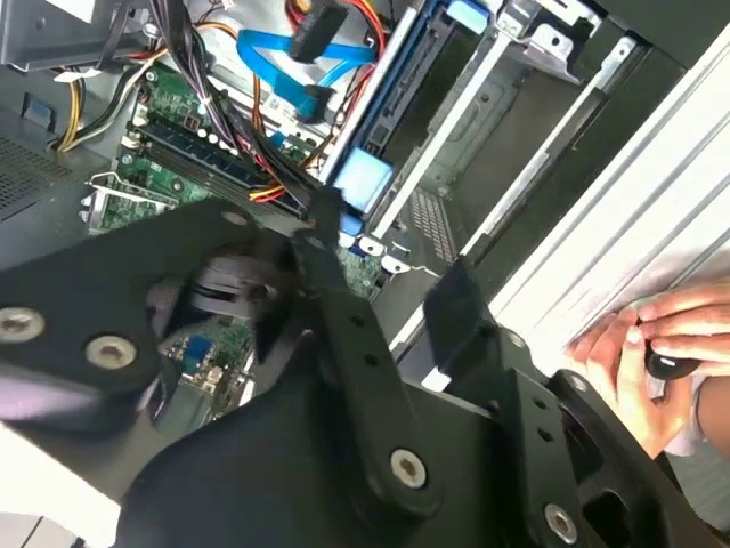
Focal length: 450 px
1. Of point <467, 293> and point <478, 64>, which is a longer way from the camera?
point <478, 64>
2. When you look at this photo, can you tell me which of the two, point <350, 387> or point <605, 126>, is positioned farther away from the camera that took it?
point <605, 126>
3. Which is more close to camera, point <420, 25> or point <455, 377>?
point <455, 377>
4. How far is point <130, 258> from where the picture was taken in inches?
around 3.1 inches
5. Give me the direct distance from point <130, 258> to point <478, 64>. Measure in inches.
around 6.7 inches
